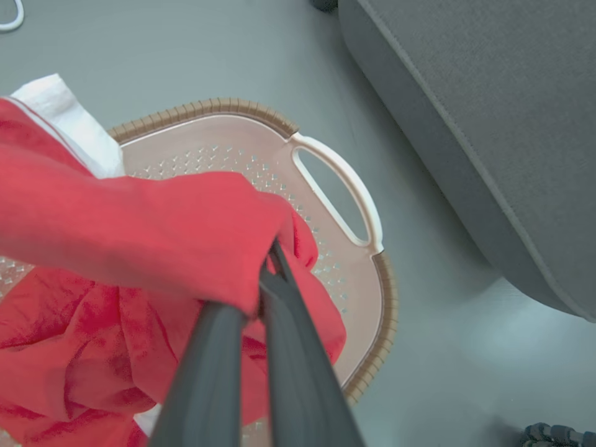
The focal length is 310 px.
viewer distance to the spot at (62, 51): 0.335 m
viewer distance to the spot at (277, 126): 0.241 m
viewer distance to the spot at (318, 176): 0.431 m
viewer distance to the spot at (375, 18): 0.387 m
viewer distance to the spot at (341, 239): 0.263 m
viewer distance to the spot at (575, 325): 0.557 m
